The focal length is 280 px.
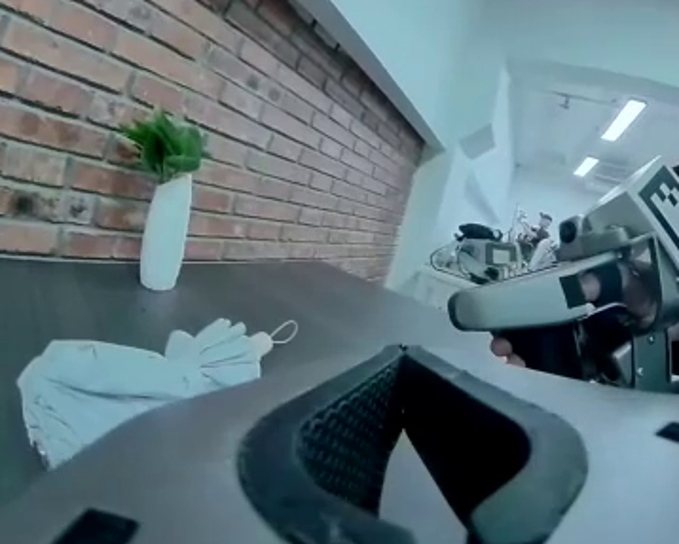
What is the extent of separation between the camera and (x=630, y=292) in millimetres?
123

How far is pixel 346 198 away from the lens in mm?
1063

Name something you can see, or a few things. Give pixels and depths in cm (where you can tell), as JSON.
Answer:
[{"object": "vase", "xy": [164, 234], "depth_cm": 46.7}, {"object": "umbrella", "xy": [112, 380]}]

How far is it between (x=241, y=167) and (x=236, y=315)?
367 mm

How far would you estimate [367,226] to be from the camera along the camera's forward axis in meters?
1.26

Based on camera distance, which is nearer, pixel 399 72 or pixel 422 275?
pixel 399 72

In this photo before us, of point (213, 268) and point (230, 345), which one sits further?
point (213, 268)

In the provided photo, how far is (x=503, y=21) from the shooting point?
1.15 m

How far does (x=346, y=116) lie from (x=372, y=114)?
17.1cm

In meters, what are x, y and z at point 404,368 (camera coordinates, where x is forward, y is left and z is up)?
(0.106, -0.023, -0.037)

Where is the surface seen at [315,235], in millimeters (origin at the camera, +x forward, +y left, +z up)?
(996, 83, 122)

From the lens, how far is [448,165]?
1.42m

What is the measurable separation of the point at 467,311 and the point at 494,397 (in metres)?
0.08

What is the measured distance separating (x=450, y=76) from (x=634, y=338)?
148.2 cm

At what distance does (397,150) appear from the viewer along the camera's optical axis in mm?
1243

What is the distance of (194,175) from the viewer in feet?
1.92

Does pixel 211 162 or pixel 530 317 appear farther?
pixel 211 162

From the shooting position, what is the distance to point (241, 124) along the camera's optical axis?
0.62m
